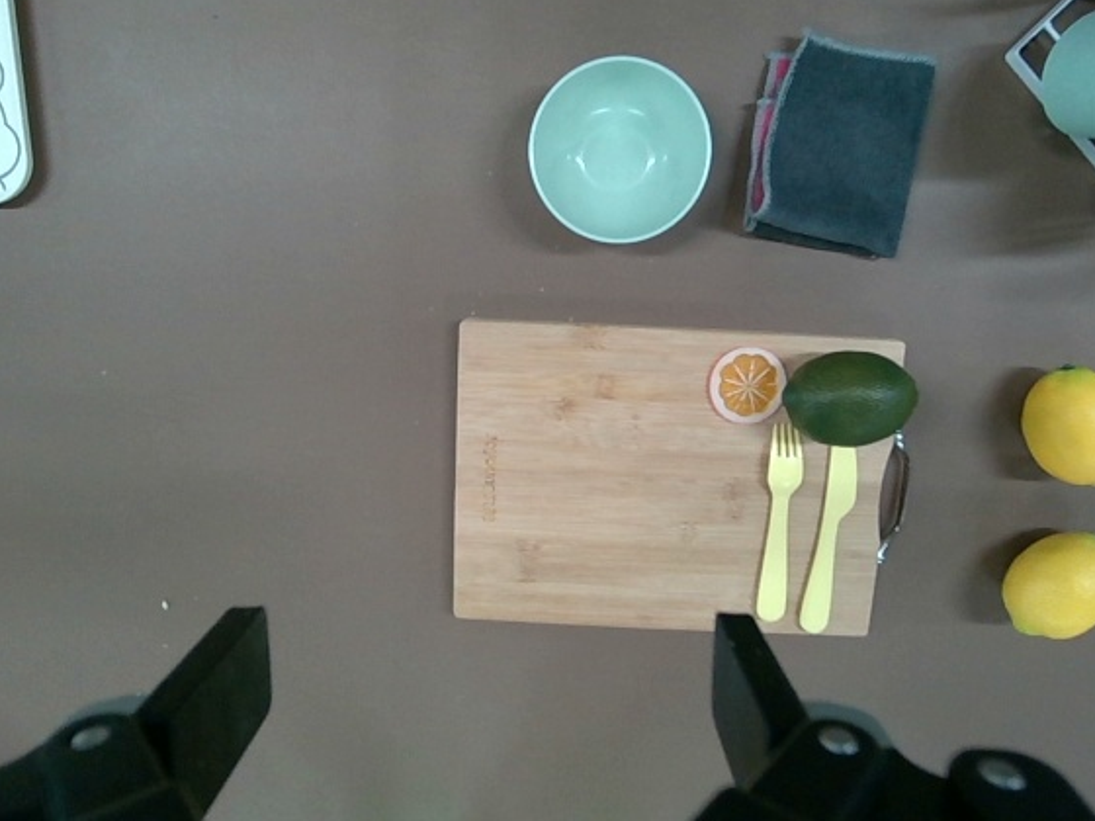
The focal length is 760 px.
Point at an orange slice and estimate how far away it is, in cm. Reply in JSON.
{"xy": [749, 376], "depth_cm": 55.5}
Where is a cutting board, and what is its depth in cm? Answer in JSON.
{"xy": [614, 503], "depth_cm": 57.9}
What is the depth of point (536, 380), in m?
0.564
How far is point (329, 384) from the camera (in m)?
0.584
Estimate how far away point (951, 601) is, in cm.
60.1
